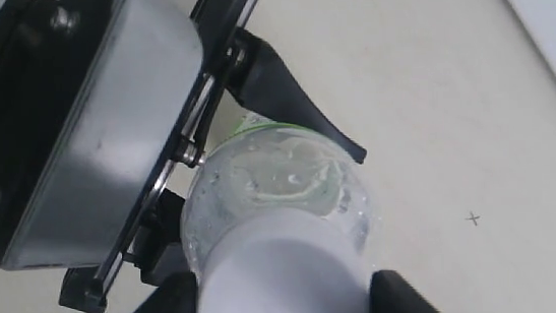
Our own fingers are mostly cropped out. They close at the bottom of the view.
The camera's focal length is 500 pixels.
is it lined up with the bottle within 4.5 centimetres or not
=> yep
